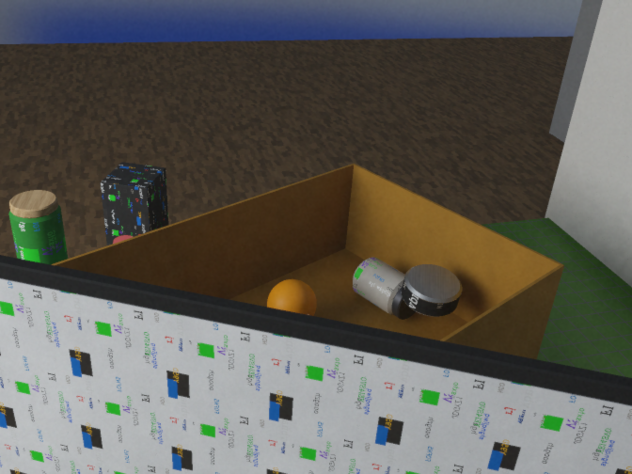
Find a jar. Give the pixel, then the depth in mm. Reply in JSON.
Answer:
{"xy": [382, 287], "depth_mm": 1042}

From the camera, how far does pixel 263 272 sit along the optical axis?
1.11 m

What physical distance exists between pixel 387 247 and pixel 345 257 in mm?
90

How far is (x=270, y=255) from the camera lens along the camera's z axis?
1.10 meters

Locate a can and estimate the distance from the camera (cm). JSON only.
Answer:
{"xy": [431, 290], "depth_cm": 97.3}

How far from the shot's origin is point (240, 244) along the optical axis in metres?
1.04

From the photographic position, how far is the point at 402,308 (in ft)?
3.38

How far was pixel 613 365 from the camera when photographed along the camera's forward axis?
1002 mm

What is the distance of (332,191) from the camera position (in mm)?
1142

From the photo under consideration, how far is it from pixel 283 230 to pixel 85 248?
1.66 meters

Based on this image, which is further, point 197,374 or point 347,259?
point 347,259

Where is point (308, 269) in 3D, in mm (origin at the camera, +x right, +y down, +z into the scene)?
(-12, 56, 1167)

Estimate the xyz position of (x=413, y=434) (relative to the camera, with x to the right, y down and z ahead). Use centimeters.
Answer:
(4.6, 9.3, 32.0)

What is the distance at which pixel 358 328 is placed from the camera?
30.4 centimetres

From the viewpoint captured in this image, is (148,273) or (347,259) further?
(347,259)

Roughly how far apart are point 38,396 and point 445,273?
72.4 cm

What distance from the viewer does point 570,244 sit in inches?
51.41

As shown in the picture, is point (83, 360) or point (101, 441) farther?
point (101, 441)

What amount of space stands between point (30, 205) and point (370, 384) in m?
0.83
